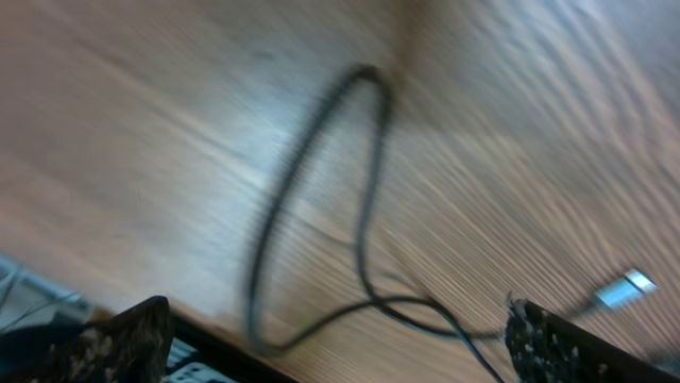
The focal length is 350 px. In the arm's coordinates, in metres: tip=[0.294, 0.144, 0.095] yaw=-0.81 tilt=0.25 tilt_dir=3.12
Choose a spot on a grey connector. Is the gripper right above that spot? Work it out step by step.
Grey connector: at (633, 285)
Going straight down, the gripper lands at: (374, 141)
Offset right in the picture ≈ 0.160 m
Offset up in the picture ≈ -0.080 m
Picture right, in the arm's axes = (cos(yaw), sin(yaw)) = (cos(-0.81), sin(-0.81)) = (0.689, -0.724)
Picture up, in the arm's axes = (-sin(yaw), cos(yaw)) = (0.724, 0.689)
Move = offset right × picture right + offset up × picture up = 0.160 × (0.689, -0.724) + (-0.080) × (0.724, 0.689) = (0.052, -0.171) m
Goal = tip + move = (0.294, 0.144) + (0.052, -0.171) = (0.346, -0.027) m
Length of the move = √(0.052² + (-0.171)²) = 0.179 m
Lined up (within 0.02 m)? 0.179 ≥ 0.02, so no
